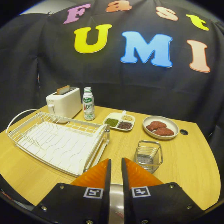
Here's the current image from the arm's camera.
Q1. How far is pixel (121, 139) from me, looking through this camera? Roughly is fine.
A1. about 45 cm

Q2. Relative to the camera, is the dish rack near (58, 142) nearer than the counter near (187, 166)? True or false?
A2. false

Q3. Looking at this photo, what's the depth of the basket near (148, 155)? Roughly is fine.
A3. about 33 cm

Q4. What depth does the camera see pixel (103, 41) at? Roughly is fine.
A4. about 62 cm

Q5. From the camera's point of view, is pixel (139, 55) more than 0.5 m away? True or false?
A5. true

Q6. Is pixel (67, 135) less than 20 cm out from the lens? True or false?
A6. false

